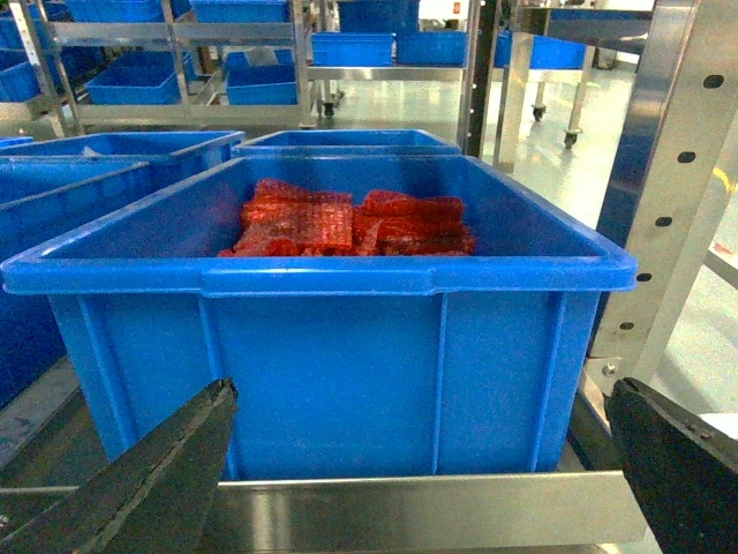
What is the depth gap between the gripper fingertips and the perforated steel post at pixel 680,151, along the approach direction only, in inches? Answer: 9.7 in
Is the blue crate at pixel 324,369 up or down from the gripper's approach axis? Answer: Down
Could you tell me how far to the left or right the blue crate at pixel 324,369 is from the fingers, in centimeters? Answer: Left by 4.2 cm
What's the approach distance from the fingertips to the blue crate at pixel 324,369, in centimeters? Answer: 13.3 cm
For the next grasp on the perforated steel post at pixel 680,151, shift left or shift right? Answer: Right
